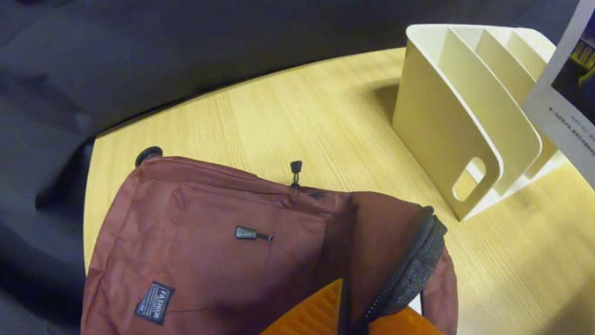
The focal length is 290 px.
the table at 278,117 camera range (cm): 49
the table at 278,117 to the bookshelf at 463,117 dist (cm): 31
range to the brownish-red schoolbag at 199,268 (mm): 254
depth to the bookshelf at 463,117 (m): 0.27
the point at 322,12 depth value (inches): 17
